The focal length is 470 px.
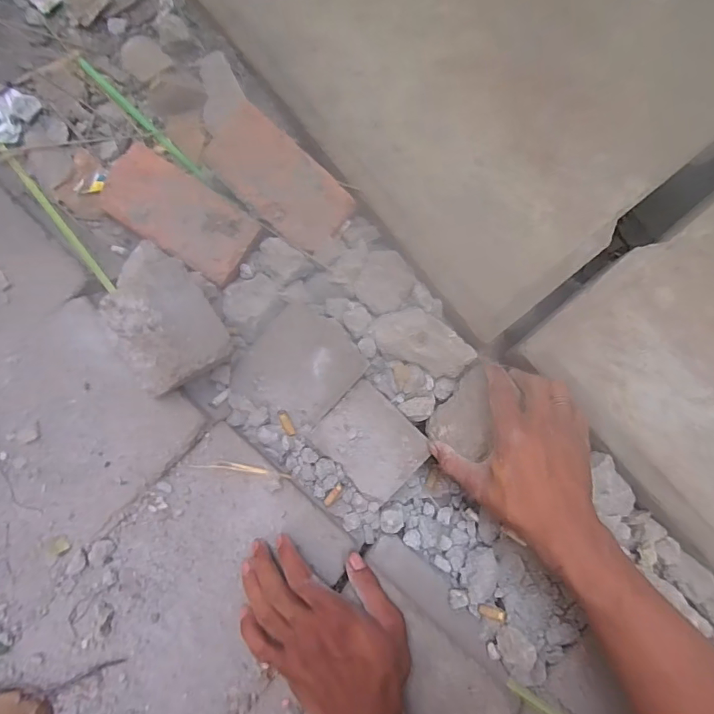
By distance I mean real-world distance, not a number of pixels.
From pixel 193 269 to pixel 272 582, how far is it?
0.309 meters

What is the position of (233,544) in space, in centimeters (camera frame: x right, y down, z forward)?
(-11.6, 17.7, 44.3)

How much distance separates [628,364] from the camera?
17.22 inches

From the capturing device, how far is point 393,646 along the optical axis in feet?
1.269

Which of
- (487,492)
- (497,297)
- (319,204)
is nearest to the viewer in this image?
(487,492)

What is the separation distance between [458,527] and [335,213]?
0.353 metres

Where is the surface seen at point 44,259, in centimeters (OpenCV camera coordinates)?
(-31.1, -9.7, 46.7)

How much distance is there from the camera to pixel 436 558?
1.586 feet

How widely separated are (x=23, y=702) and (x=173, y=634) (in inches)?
4.78

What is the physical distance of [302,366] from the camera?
475mm

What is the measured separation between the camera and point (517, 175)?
1.512ft

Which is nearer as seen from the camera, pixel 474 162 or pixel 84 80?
pixel 474 162

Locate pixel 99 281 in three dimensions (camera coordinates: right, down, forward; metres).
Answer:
(-0.258, -0.075, 0.470)

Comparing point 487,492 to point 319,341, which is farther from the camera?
point 319,341

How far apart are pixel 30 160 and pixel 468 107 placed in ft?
1.541

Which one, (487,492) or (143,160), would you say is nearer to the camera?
(487,492)

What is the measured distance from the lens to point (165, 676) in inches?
16.41

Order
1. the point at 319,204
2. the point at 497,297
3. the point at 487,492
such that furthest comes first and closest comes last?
the point at 319,204 > the point at 497,297 > the point at 487,492

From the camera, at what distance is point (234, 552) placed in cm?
44.1

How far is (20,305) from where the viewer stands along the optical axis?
1.509 feet

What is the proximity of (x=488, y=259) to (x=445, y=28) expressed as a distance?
0.842ft

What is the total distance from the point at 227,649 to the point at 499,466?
0.294 m

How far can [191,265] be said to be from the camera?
482mm
